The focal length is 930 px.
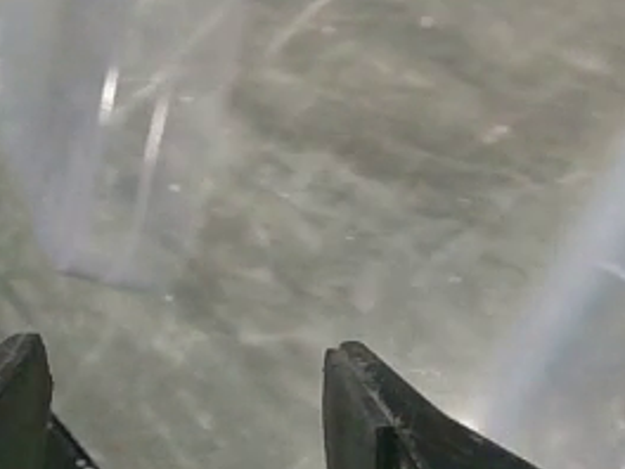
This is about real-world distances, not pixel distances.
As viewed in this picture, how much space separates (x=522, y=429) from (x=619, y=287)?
33mm

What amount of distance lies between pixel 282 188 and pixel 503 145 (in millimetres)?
84

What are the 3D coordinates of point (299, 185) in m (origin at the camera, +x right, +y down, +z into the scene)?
(-0.006, -0.018, 0.346)

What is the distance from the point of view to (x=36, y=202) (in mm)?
415

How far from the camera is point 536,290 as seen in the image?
301 mm

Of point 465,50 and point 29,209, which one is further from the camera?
point 29,209

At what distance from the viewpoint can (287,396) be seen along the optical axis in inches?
13.58

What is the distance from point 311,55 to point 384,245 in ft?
0.250

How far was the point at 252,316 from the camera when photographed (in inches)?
13.96

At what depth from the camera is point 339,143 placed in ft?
1.110

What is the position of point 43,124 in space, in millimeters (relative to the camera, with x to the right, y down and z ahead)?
(-123, -50, 415)

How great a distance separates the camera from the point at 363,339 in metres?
0.330

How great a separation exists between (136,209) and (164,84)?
2.10 inches

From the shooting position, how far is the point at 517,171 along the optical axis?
306 mm

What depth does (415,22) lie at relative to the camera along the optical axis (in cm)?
32.6

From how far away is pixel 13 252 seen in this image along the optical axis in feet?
1.387

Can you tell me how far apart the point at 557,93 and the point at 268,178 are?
0.110 m

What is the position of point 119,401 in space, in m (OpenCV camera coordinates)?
(-0.082, 0.070, 0.386)

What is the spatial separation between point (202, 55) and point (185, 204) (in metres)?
0.060
